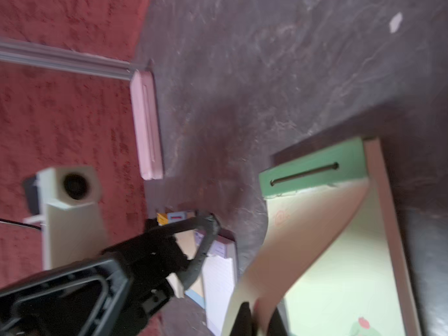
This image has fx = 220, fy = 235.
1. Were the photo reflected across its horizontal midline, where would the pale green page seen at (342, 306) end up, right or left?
Right
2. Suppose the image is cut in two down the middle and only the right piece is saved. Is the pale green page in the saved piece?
Yes
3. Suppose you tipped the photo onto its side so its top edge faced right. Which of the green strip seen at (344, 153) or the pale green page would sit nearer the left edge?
The pale green page
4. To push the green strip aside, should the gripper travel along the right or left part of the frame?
Right
